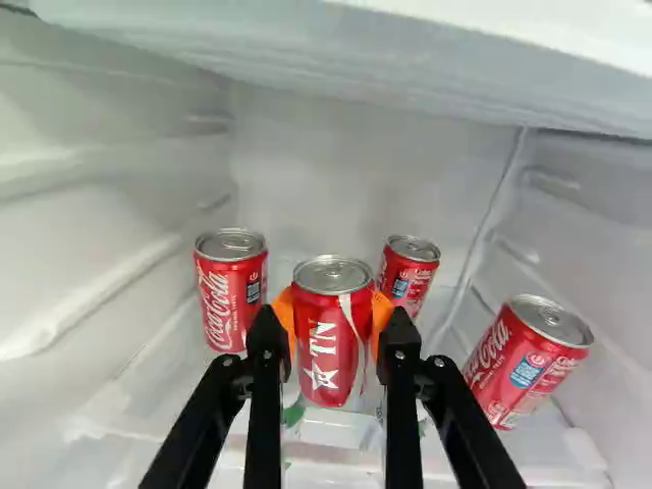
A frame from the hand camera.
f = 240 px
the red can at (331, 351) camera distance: 16.1 centimetres
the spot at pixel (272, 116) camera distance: 31.3 centimetres
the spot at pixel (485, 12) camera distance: 6.0 centimetres
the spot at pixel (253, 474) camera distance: 7.8 centimetres
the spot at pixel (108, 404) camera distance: 17.2 centimetres
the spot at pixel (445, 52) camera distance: 8.0 centimetres
